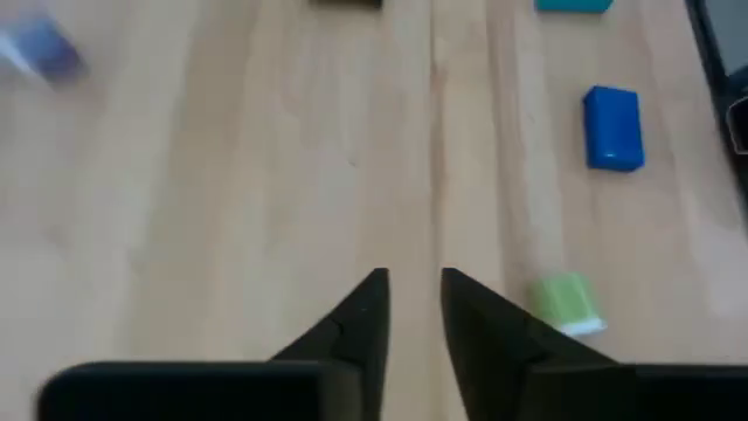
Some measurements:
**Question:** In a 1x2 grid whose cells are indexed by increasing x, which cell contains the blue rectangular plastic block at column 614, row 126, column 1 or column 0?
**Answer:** Column 1.

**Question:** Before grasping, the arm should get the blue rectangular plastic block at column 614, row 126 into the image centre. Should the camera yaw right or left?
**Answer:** Right.

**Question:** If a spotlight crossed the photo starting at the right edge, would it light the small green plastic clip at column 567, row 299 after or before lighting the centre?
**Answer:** Before.

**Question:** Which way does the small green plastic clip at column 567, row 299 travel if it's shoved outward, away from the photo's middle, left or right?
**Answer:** Right.

